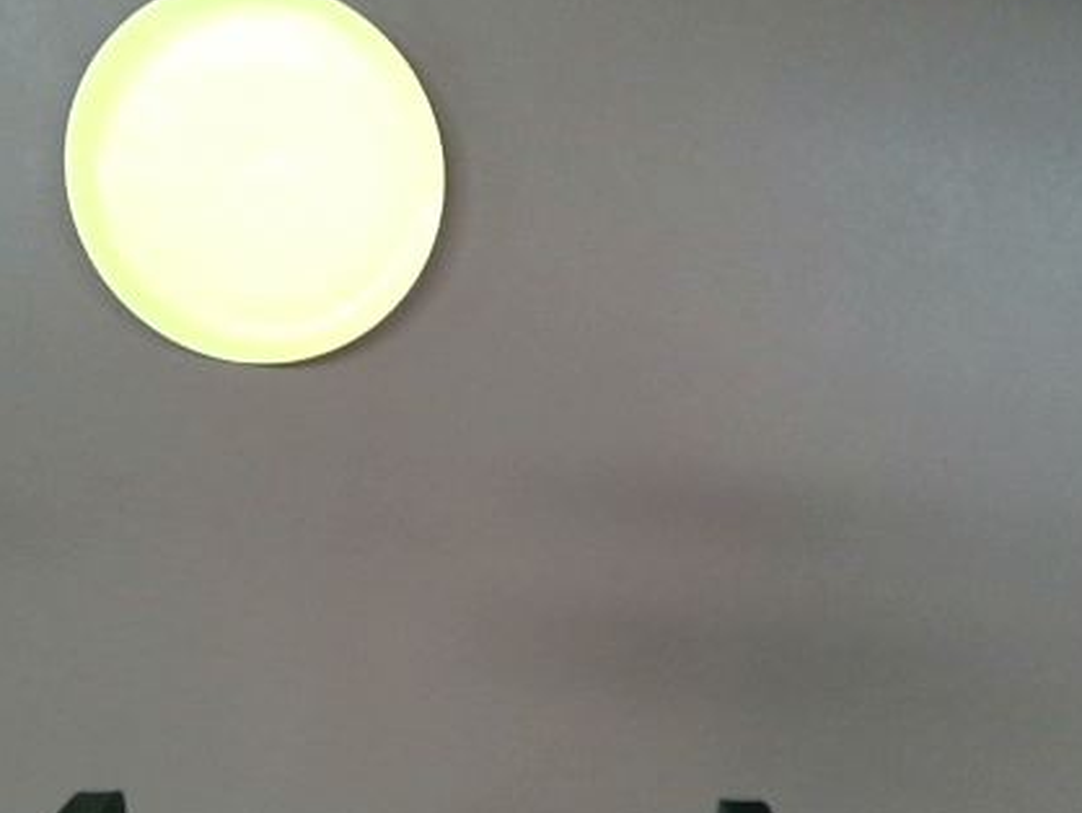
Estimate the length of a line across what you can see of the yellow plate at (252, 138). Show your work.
Actual size ≈ 18.4 cm
Edge pixels: (66, 169), (443, 169)
Apparent size = 443 - 66 = 377 px
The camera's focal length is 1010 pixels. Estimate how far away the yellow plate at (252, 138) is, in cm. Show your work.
Distance = focal length × actual size / apparent size = 1010 × 18.4 / 377 = 49.3 cm
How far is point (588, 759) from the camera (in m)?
0.593
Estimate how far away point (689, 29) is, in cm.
51.0
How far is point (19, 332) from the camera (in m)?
0.518
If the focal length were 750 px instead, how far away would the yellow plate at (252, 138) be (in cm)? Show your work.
Distance = focal length × actual size / apparent size = 750 × 18.4 / 377 = 36.6 cm
